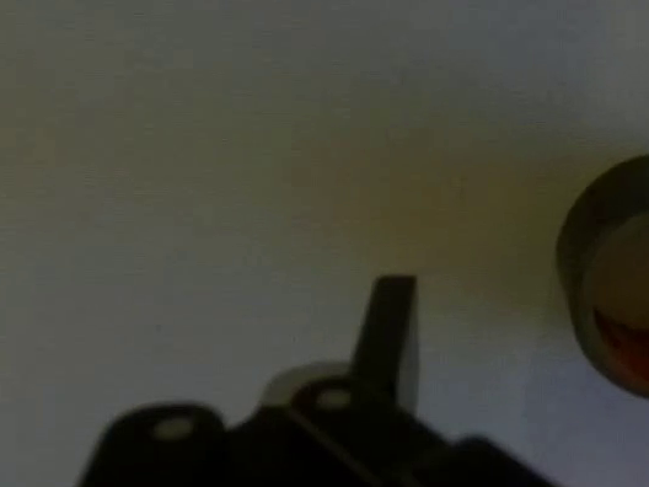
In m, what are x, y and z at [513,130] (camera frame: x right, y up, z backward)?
(0.041, 0.025, -0.192)

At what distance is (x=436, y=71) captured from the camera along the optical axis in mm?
190

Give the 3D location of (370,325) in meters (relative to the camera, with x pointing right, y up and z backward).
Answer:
(0.007, -0.012, -0.138)

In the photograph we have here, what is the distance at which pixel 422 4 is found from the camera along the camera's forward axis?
0.608 feet

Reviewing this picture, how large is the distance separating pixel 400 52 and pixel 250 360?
8.1cm

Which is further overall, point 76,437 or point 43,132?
point 76,437

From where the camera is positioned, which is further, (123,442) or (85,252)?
(85,252)

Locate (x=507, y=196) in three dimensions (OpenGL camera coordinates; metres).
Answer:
(0.041, 0.010, -0.198)

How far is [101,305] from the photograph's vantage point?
219 millimetres

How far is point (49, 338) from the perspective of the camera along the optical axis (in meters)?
0.224

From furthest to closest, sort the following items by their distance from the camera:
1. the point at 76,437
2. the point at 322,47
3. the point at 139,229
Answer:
the point at 76,437, the point at 139,229, the point at 322,47

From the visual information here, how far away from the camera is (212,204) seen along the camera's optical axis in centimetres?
20.7

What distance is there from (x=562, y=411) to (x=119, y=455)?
0.133m

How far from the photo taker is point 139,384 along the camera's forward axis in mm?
225

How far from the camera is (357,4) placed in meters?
0.187

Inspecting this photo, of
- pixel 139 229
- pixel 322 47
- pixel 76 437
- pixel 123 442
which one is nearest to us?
pixel 123 442

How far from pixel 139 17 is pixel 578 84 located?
9.3 centimetres

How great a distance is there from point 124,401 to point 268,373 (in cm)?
3.5

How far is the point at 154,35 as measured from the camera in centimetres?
19.6

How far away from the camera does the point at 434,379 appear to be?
21.6 cm

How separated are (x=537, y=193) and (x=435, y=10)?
0.152ft

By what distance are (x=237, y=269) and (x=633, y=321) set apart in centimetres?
9.2

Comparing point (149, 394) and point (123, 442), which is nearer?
point (123, 442)
